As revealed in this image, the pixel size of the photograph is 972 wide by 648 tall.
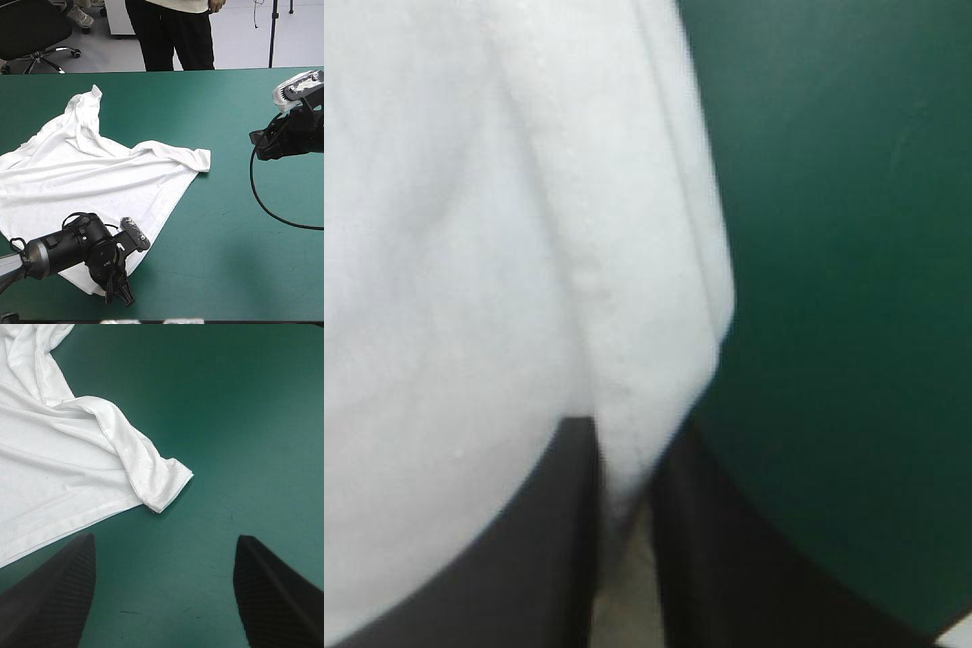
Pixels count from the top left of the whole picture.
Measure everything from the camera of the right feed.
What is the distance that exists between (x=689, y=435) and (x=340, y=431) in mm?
56

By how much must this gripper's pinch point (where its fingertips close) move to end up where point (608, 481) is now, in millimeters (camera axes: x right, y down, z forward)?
(-4, 0, -10)

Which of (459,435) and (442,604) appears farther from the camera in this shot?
(459,435)

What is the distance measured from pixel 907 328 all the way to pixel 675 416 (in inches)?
1.52

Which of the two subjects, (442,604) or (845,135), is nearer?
(442,604)

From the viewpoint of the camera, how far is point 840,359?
10.8cm

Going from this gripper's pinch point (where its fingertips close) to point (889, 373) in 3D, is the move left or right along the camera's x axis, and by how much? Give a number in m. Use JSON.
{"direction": "right", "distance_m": 0.041}

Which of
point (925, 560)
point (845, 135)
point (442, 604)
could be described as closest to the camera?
point (442, 604)

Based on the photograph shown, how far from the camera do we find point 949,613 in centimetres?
13.5

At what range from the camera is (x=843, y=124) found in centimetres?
9.2

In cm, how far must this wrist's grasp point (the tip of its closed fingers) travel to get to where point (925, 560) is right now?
5.6

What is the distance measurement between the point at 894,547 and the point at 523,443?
0.070 metres

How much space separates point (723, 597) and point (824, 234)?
0.176 ft

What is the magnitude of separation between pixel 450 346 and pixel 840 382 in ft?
0.206

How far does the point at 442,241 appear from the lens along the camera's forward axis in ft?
0.328

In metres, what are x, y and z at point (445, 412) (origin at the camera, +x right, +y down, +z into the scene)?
(-0.033, 0.014, 0.110)

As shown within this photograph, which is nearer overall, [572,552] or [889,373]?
[572,552]

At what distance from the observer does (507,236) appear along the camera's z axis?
0.100m

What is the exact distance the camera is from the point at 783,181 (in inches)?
3.73

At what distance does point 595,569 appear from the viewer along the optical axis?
0.110m

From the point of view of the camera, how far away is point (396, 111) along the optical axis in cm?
9.2

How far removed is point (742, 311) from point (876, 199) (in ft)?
0.083

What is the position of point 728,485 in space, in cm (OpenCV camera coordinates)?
(1.1, 2.2, 9.4)

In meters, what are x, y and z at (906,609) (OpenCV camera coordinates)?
(0.049, 0.054, 0.132)

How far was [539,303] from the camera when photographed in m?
0.104

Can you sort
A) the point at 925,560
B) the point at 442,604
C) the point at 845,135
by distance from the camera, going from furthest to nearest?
1. the point at 925,560
2. the point at 845,135
3. the point at 442,604
